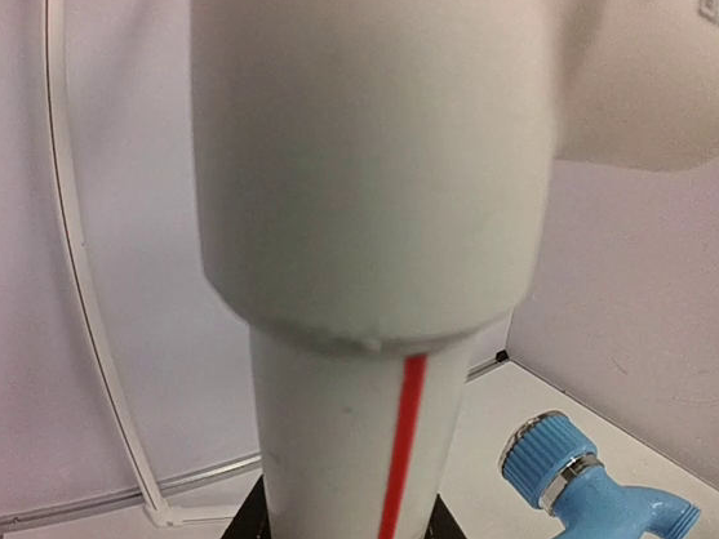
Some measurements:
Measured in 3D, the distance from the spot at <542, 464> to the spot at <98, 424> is 62.8 centimeters.
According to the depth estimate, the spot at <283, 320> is 4.3 centimeters from the camera.
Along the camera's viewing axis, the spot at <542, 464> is 15.2 centimeters out.
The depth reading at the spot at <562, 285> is 89.6 centimeters.
